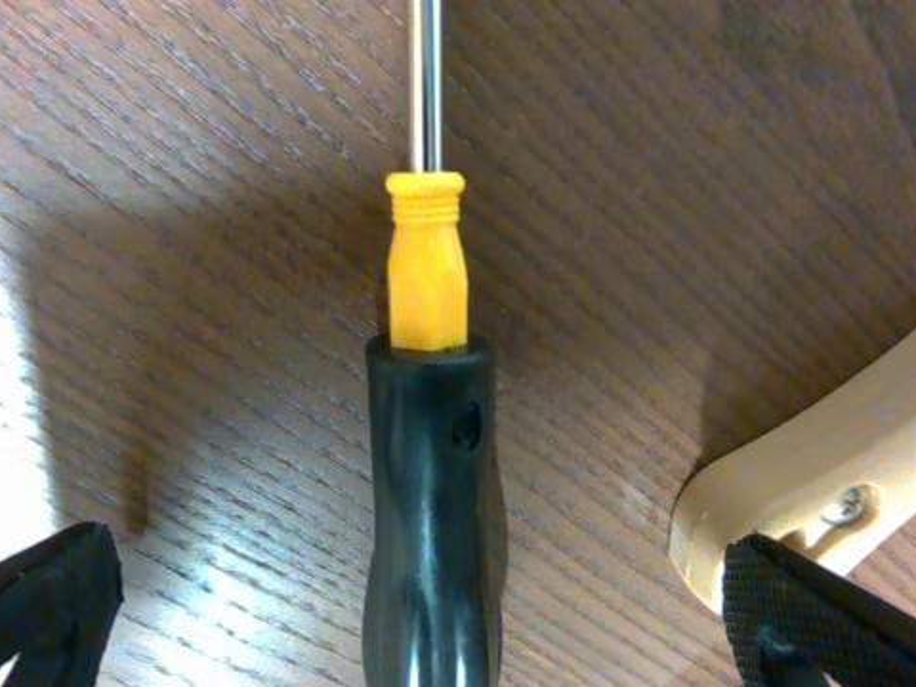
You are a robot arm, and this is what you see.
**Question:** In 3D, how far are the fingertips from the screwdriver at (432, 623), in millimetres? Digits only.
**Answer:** 9

